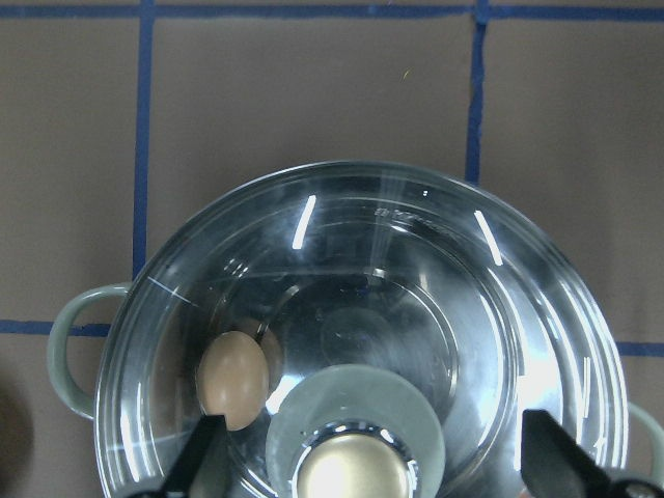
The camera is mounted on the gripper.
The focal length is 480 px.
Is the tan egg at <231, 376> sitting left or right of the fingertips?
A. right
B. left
B.
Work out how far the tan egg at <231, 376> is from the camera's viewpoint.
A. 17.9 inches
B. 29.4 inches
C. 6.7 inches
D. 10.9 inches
D.
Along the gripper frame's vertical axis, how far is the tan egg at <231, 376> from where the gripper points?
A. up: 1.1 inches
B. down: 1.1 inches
B.
